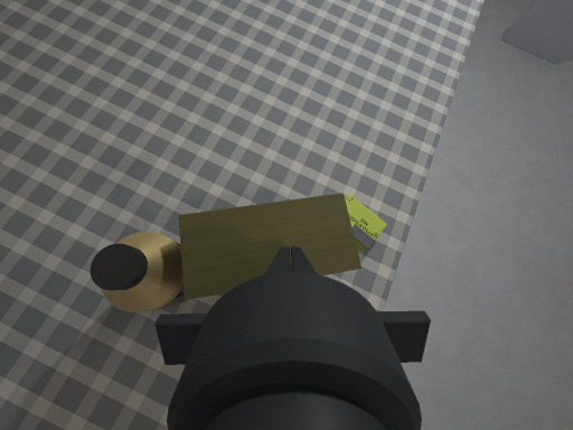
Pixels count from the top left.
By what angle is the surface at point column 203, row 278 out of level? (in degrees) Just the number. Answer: 0
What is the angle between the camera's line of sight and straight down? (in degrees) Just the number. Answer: 17
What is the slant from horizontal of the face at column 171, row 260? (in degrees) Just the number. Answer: 55
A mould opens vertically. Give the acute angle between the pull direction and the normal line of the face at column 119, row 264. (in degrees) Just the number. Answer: 0
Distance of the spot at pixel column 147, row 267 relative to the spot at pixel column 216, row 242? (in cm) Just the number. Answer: 5.0
